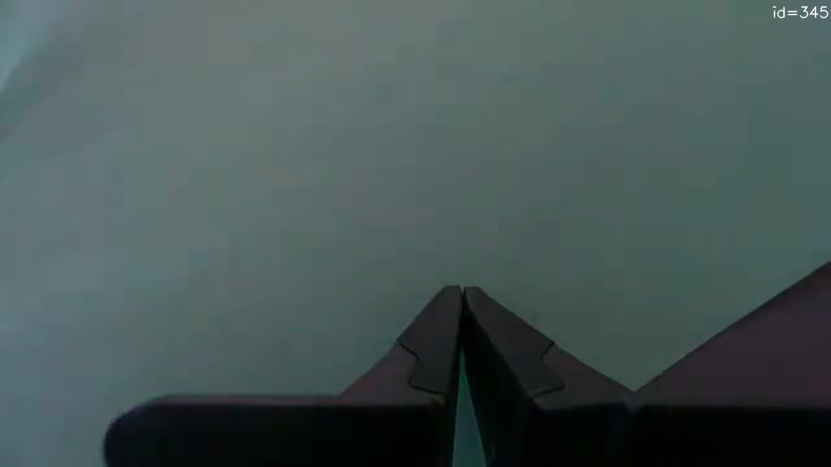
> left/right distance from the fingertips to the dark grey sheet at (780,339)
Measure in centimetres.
8.2 centimeters to the right
